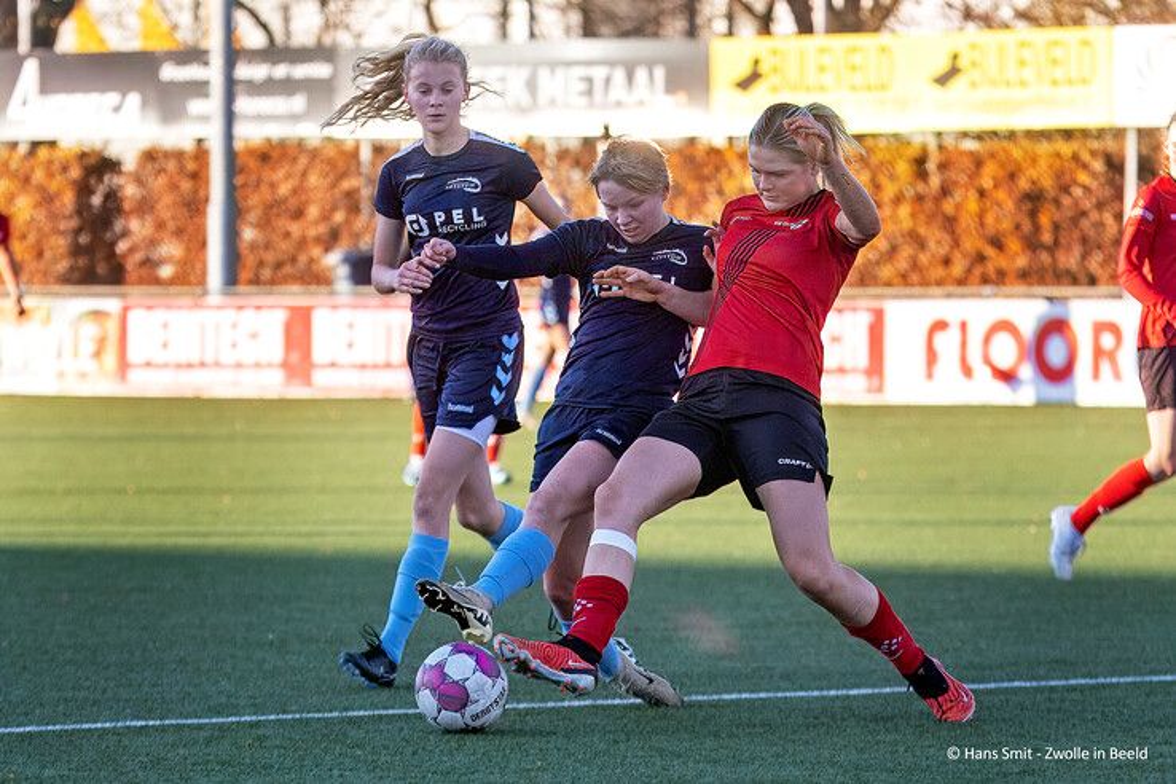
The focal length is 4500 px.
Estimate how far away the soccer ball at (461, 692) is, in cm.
1243.0
